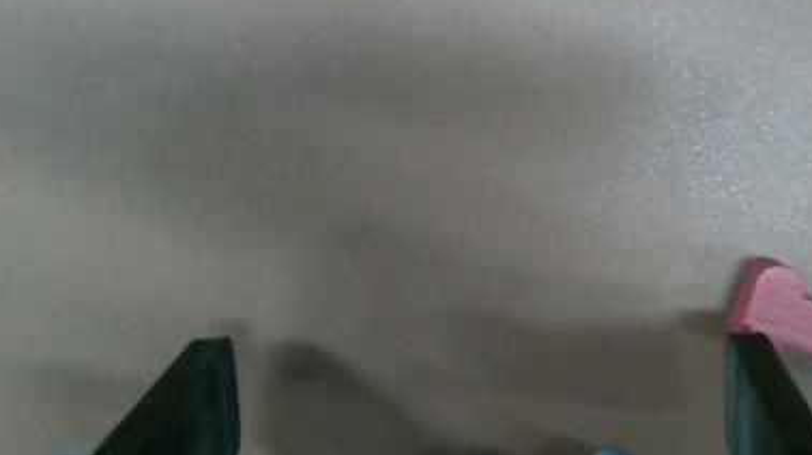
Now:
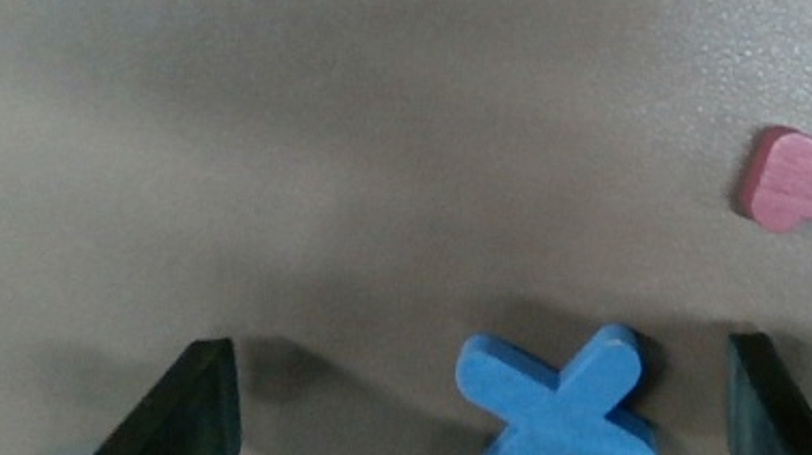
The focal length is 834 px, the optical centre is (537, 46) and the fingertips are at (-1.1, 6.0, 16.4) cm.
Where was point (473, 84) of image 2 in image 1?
[462, 177]
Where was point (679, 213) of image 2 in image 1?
[670, 339]
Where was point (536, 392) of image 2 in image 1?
out of view
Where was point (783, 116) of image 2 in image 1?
[766, 248]
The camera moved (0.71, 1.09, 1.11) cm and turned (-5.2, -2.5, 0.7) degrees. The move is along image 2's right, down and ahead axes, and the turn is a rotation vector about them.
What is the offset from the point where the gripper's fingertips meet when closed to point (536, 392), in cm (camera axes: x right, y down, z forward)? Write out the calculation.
Match in image 1: out of view, so can't triangulate
Depth by eye ~ 14.1 cm
Right of the camera = (x - centre x) * depth / focal length = (536 - 537) * 14.1 / 834 = 0.0 cm
Down from the camera = (y - centre y) * depth / focal length = (392 - 46) * 14.1 / 834 = 5.8 cm
From the fingertips = (right, down, depth) - fingertips = (0.0, 5.8, 14.1) - (-1.1, 6.0, 16.4) = (1.1, -0.2, -2.3) cm
Between the fingers? yes
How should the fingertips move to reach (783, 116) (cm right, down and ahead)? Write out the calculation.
Match in image 1: (766, 248)
Lens distortion: small
With the camera's turn undone = (766, 248) rotated by (5.2, 2.5, -0.7) degrees = (803, 168)
Disparity in y = 168 - 116 = 52 px
Pixels from centre = 168 - 46 = 122 px
Depth = (focal length * move down - pixels from centre * move ahead) / disparity = (834 * 1.09 - 122 * 1.11) / 52 = (909.06 - 135.42) / 52 = 773.64 / 52 = 14.9 cm
Right of the camera = (x - centre x) * depth / focal length = (783 - 537) * 14.9 / 834 = 4.4 cm
Down from the camera = (y - centre y) * depth / focal length = (116 - 46) * 14.9 / 834 = 1.3 cm
From the fingertips = (right, down, depth) - fingertips = (4.4, 1.3, 14.9) - (-1.1, 6.0, 16.4) = (5.5, -4.7, -1.5) cm
Between the fingers? no
